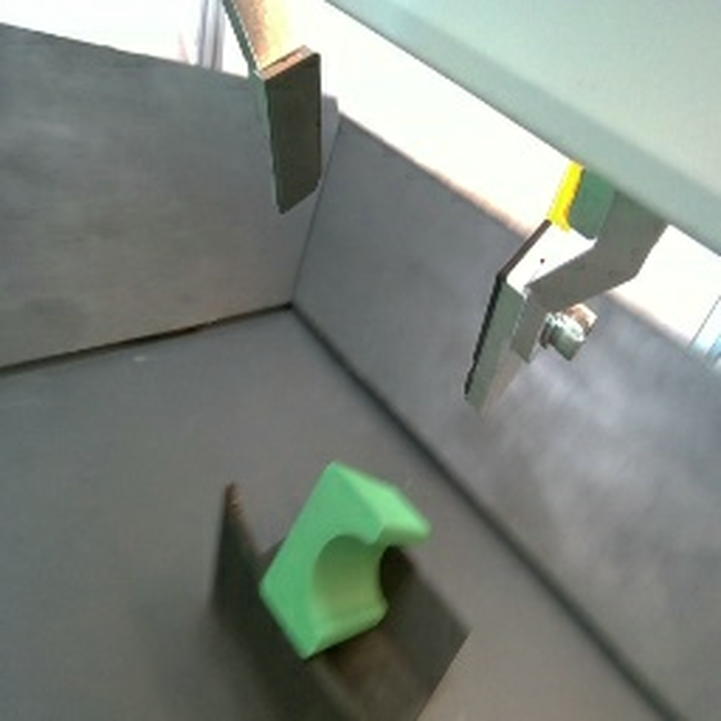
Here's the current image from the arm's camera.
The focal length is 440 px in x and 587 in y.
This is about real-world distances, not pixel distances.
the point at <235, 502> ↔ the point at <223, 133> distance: 14.0 inches.
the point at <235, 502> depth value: 9.3 inches.
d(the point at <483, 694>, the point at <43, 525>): 11.5 inches.
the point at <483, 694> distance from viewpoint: 11.2 inches.
